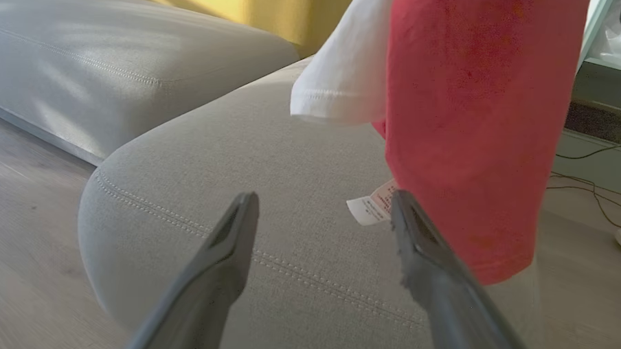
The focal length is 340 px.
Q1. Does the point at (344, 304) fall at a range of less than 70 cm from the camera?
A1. Yes.

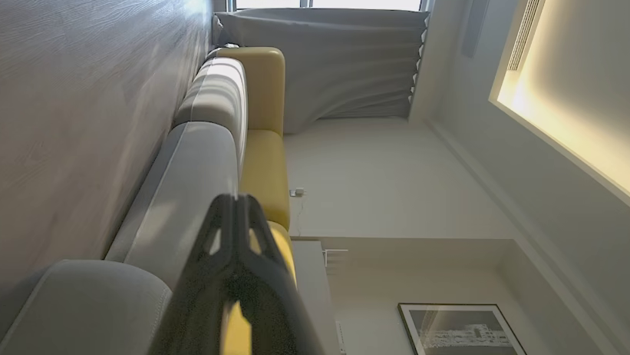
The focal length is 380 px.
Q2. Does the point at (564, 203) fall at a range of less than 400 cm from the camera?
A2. Yes.

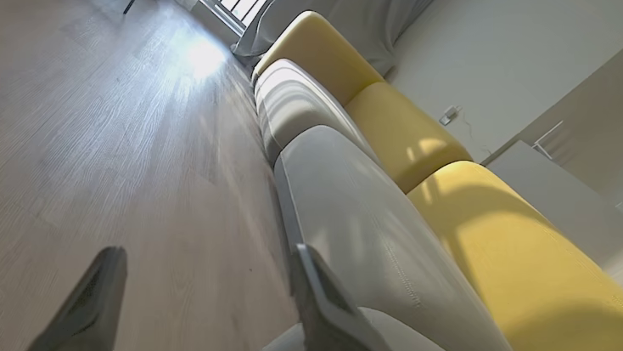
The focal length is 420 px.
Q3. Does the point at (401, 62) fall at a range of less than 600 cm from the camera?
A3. Yes.

